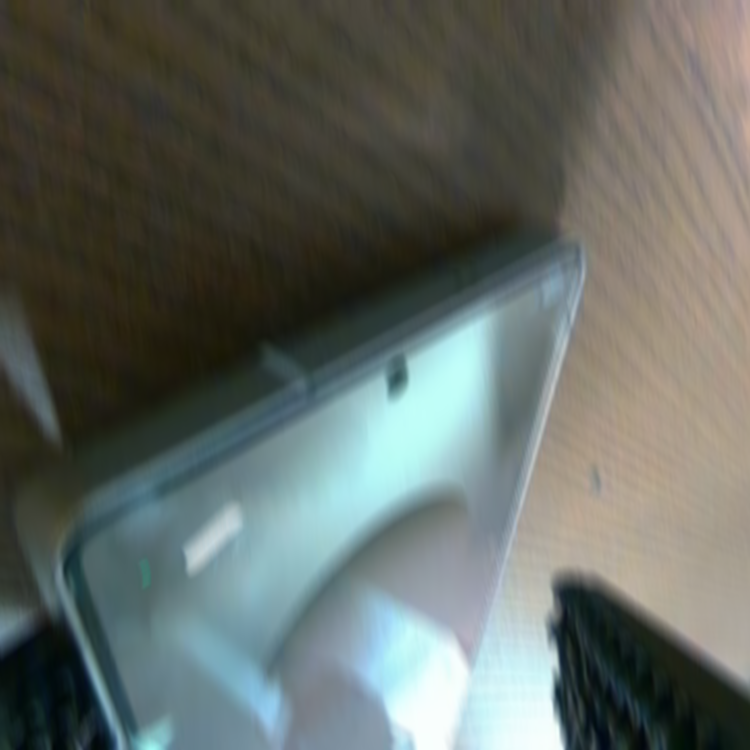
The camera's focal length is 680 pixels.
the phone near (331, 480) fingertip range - 2.2 cm
